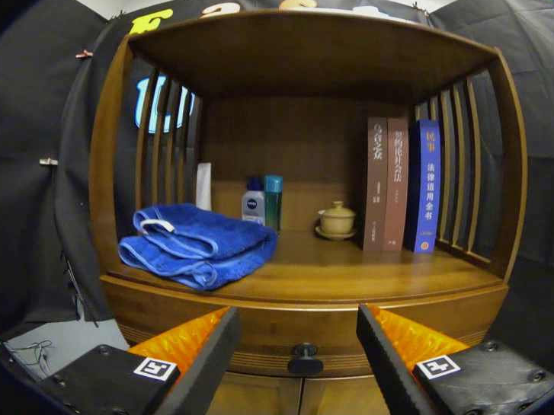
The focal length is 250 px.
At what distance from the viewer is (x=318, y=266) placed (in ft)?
1.13

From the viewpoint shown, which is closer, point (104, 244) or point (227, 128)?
point (104, 244)

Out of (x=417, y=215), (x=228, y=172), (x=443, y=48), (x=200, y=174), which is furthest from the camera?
(x=228, y=172)

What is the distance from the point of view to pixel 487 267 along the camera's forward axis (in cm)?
25.3

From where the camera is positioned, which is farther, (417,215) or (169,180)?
(169,180)

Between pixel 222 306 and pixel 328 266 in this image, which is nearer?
pixel 222 306

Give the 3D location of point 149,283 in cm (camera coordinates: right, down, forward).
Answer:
(-15.3, 10.3, 25.7)

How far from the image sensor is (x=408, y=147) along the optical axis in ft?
1.24

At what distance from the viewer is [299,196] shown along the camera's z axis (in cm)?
58.5

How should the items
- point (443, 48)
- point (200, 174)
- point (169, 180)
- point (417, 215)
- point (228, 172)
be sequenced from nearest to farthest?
1. point (443, 48)
2. point (417, 215)
3. point (169, 180)
4. point (200, 174)
5. point (228, 172)

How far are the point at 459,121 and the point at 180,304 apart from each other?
53.3 cm

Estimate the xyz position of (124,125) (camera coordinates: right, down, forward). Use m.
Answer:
(-0.677, -0.405, 0.891)

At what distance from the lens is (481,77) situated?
61.7 cm

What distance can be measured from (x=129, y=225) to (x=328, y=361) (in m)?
1.01

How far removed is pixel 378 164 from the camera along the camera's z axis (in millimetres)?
390

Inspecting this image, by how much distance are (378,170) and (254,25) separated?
1.070 feet

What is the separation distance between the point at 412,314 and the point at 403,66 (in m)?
0.43

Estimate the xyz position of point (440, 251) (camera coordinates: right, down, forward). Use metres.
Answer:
(0.294, 0.094, 0.376)

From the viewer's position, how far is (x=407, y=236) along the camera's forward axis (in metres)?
0.41

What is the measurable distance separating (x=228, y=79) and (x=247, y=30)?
0.650 ft

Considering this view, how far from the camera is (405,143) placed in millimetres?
378

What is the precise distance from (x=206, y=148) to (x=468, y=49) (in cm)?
60.1

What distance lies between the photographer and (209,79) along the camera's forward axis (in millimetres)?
437
